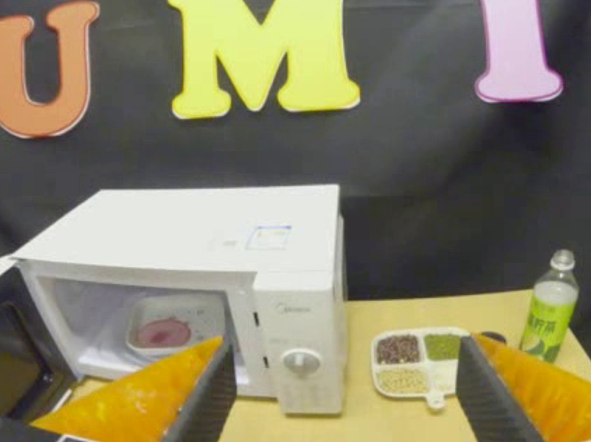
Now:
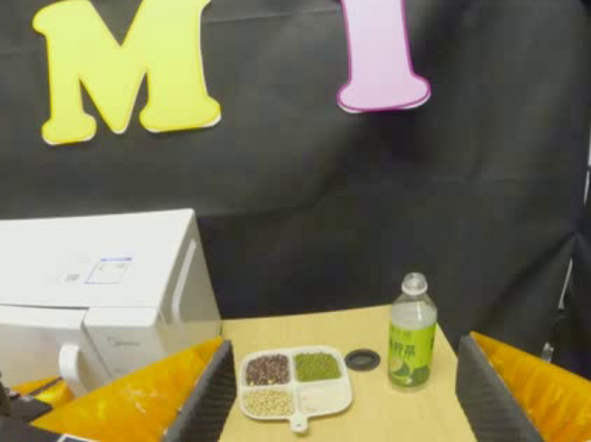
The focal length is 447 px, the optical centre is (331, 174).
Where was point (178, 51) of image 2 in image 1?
[320, 33]
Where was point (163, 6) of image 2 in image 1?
out of view
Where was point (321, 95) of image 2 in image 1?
[458, 84]
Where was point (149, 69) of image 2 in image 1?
[289, 49]
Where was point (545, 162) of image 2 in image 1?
out of view
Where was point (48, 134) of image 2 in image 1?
[178, 109]
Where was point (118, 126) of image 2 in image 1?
[254, 104]
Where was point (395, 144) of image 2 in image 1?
[526, 136]
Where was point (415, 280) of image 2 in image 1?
[564, 257]
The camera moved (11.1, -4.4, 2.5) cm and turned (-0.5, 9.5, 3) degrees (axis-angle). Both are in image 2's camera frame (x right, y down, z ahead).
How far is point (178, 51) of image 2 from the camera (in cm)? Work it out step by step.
Match in image 1: (320, 33)
Lens distortion: too large to triangulate
Depth by eye: about 74.2 cm
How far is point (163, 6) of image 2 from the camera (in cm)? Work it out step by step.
Match in image 1: out of view, so can't triangulate
Depth by eye: about 71.6 cm
